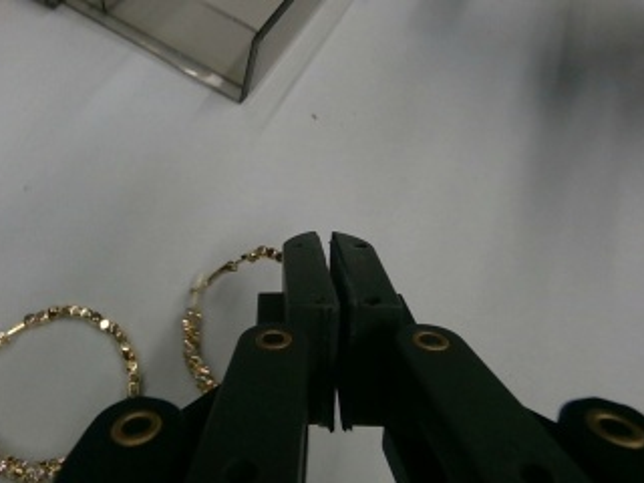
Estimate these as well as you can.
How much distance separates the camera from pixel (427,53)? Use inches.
8.1 in
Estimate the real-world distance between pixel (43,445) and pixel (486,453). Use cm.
10.8 cm
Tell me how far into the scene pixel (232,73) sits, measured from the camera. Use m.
0.163 m
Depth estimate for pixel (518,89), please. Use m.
0.211 m
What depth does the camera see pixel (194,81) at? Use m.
0.165 m
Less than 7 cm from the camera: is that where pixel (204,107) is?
no
